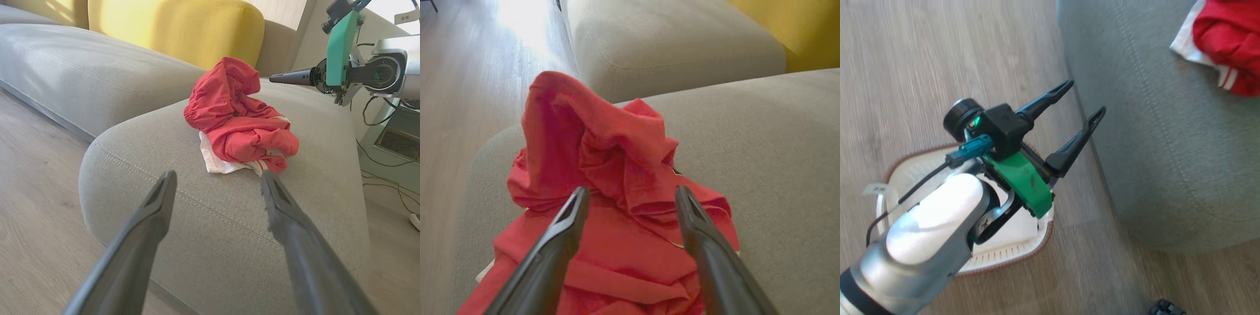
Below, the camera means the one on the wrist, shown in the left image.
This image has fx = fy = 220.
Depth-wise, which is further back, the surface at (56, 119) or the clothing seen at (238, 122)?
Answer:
surface at (56, 119)
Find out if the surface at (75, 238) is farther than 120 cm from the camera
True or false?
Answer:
false
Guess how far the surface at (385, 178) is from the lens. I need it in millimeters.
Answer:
1180
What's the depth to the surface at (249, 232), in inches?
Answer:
11.8
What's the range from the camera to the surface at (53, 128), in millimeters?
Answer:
989
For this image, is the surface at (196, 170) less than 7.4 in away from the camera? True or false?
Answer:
false
